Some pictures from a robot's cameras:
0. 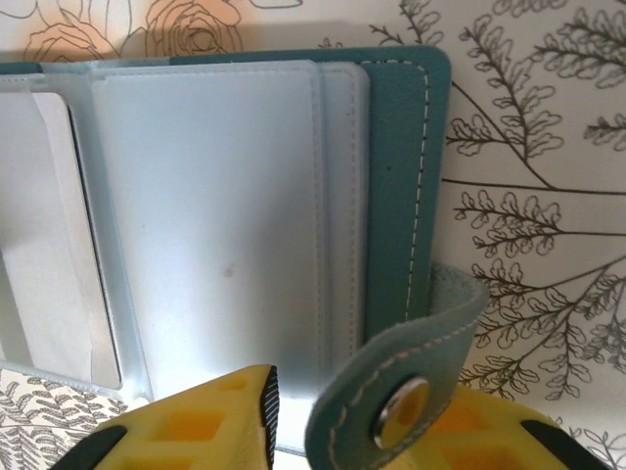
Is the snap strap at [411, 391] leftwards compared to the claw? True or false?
false
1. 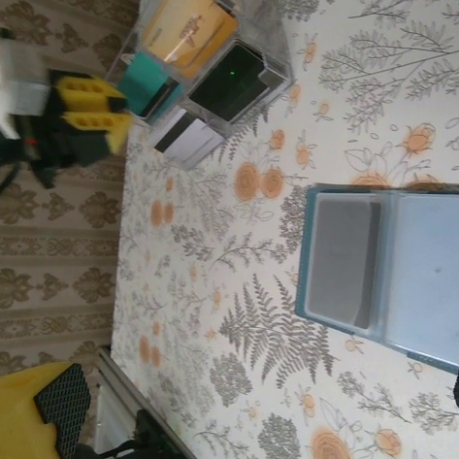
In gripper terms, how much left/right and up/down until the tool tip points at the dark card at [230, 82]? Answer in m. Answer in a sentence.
To center the dark card at [230, 82] on the tool axis, the gripper moves 0.032 m left and 0.050 m up.
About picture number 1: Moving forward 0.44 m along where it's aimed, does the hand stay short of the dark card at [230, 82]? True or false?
false
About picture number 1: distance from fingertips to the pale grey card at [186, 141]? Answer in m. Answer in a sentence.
From the fingertips, the distance to the pale grey card at [186, 141] comes to 0.370 m.
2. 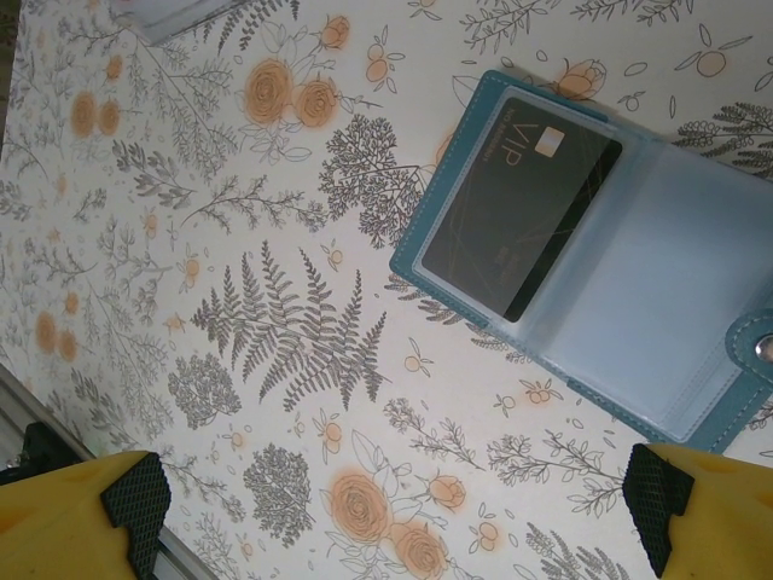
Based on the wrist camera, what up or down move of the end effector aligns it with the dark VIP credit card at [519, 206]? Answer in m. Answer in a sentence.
The TCP, moving up or down in the tool frame to center on the dark VIP credit card at [519, 206], needs to go 0.018 m up.
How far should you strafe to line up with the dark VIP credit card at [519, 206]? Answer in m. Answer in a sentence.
The side offset from the fingertips to the dark VIP credit card at [519, 206] works out to 0.056 m right.
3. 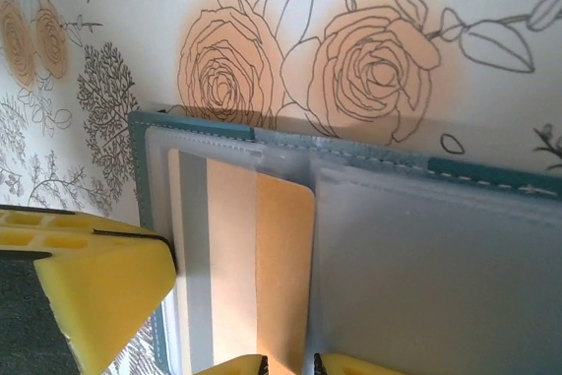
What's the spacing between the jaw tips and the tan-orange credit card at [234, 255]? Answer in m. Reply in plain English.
Distance from the fingertips to the tan-orange credit card at [234, 255]: 0.032 m.
